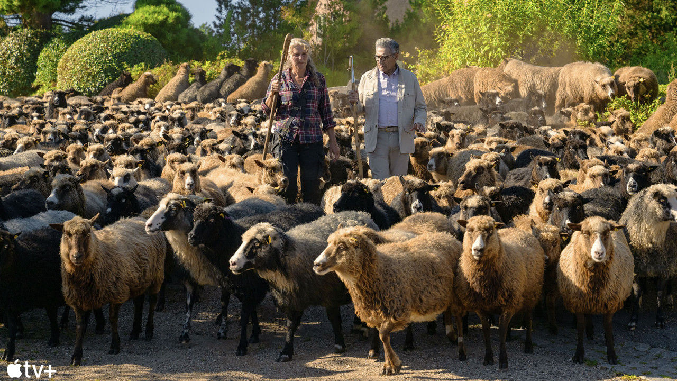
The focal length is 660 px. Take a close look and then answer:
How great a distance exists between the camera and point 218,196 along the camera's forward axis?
951 centimetres

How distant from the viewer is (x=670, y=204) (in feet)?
22.3

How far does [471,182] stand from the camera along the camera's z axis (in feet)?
29.8

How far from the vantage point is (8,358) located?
6203 millimetres

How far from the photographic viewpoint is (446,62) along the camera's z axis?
2523cm

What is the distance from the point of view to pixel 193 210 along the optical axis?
723 cm

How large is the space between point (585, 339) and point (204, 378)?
3.67 meters

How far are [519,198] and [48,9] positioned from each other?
3590 centimetres

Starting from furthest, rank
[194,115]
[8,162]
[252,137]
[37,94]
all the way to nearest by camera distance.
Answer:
[37,94] → [194,115] → [252,137] → [8,162]

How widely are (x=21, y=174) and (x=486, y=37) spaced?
17.2m

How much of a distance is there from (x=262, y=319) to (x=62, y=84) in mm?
30154

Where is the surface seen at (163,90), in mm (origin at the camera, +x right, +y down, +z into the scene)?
(-8199, -4687, 30969)

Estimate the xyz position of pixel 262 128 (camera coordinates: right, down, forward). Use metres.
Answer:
(-1.71, -1.39, 14.89)

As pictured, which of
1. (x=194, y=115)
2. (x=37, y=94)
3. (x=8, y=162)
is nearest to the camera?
(x=8, y=162)

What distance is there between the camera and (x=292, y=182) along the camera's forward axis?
28.5 feet

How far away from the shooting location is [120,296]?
6555mm

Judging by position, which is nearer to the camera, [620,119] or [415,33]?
[620,119]

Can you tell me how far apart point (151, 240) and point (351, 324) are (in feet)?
7.72

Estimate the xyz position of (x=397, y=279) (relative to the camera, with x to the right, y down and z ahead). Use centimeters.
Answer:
(51, 77, 574)

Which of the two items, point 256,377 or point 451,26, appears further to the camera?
point 451,26

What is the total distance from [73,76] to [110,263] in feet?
98.3

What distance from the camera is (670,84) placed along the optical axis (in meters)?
15.0

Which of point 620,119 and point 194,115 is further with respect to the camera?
point 194,115
